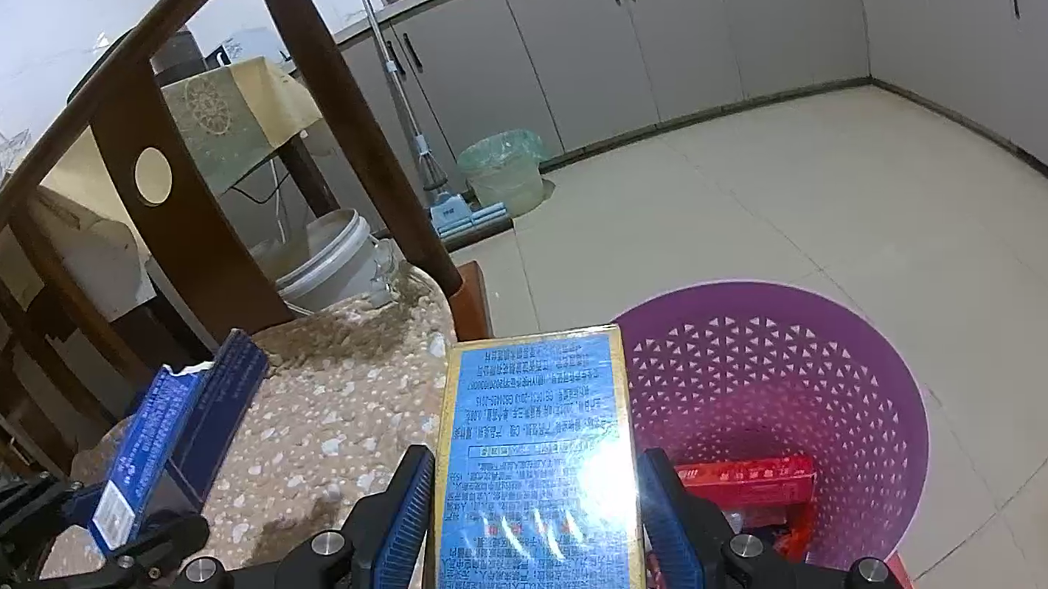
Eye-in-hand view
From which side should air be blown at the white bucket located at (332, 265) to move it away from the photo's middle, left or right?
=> right
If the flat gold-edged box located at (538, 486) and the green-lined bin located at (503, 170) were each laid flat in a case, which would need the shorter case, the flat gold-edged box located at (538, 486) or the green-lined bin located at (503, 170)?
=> the flat gold-edged box
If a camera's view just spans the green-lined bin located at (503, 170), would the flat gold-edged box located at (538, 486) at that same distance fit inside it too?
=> yes
